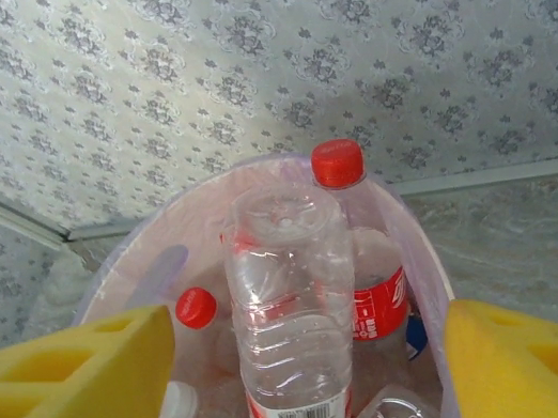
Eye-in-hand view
**Question:** Suppose the bottle at (285, 234) stays put and the white cap at (181, 400) is blown away from it. Would the white cap at (181, 400) drift to the right in the photo?
**Answer:** no

**Question:** Would panning the wrist camera slightly left bring the white cap at (181, 400) nearer the image centre?
**Answer:** yes

**Question:** Pushing it away from the image centre, which direction does the bin at (188, 222) go: left or right?
**Answer:** left

**Question:** Which way should the bin at (188, 222) slide to reach the farther side edge of the photo, left or right?
**Answer:** right

